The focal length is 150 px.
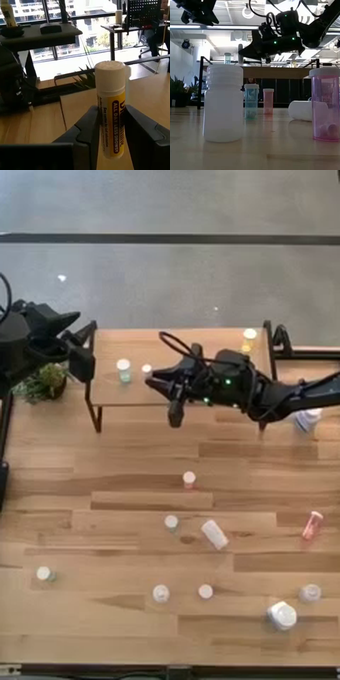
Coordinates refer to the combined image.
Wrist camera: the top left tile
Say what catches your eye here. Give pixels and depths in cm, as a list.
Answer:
- small yellow-labelled bottle [110, 108]: 9.2 cm

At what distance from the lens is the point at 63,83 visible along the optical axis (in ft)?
1.919

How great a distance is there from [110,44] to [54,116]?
7.355ft

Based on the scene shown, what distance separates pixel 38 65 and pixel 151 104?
3.450 metres

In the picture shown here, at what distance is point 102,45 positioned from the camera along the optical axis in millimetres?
3677

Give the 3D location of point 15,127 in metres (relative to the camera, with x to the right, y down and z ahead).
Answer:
(-0.178, 0.111, 0.411)

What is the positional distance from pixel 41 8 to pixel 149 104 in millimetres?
3494

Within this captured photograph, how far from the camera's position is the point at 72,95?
9.22 inches

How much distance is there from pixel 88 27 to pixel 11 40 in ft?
9.761

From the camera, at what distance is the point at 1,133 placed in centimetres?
39.6

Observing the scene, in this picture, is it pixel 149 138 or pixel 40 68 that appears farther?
pixel 40 68

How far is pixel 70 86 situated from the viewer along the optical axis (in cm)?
54.4

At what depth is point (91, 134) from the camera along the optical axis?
65 millimetres

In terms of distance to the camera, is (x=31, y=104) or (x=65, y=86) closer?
(x=31, y=104)

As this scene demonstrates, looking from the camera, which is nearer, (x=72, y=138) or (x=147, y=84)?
(x=72, y=138)

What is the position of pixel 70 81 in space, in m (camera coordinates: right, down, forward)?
(-0.053, -0.012, 0.590)

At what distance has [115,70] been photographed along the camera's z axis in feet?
0.274

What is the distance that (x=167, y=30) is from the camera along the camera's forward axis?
2.665 metres
